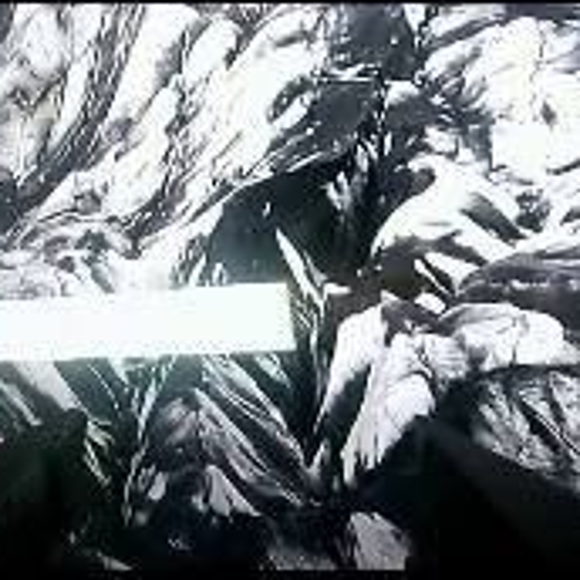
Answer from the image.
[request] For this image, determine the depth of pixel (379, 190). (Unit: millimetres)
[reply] Approximately 310 millimetres.
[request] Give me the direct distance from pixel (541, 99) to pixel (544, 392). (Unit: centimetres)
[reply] 11.1 centimetres or so.
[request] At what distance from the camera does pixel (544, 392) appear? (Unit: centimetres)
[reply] It's 31.1 centimetres away.
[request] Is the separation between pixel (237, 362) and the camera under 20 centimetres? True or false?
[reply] false
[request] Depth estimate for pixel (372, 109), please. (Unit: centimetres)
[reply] I'd estimate 30.5 centimetres.
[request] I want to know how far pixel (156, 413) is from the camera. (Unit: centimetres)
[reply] It's 35.0 centimetres away.
